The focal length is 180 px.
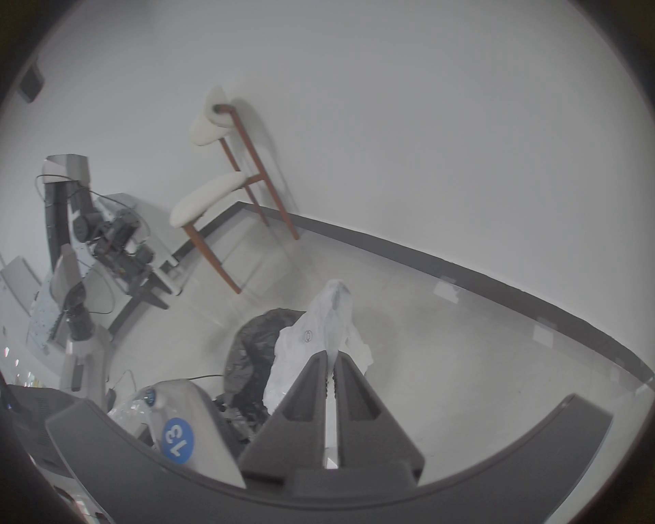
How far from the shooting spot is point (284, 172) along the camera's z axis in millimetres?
720

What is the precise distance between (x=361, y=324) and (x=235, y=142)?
42.65 inches

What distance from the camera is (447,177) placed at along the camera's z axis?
30.5cm

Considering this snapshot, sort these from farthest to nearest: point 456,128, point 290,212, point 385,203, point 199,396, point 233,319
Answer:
point 290,212 > point 233,319 > point 385,203 > point 199,396 > point 456,128

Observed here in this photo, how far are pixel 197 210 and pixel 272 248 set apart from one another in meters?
0.452

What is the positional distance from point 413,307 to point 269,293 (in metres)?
0.539

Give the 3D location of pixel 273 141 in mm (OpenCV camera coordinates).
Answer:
(-219, -487, 616)

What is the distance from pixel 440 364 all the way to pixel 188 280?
1411 mm

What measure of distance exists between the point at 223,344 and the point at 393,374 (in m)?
0.612

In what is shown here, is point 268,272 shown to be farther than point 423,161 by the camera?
Yes

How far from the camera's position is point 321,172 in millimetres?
566

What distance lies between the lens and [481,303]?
0.405 metres

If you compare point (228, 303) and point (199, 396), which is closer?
point (199, 396)

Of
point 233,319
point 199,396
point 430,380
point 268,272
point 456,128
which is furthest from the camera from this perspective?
point 268,272

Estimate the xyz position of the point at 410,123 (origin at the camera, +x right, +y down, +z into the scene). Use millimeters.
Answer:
(166, -278, 278)

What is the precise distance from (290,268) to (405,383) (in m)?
0.605

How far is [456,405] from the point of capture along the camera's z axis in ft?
0.905

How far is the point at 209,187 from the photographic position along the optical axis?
0.634 meters

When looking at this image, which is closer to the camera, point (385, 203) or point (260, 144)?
point (385, 203)

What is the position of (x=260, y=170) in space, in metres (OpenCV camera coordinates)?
(-0.278, -0.381, 0.658)

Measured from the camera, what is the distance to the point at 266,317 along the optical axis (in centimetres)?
32.4

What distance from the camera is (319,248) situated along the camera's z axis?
2.616ft

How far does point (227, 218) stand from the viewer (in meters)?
1.493
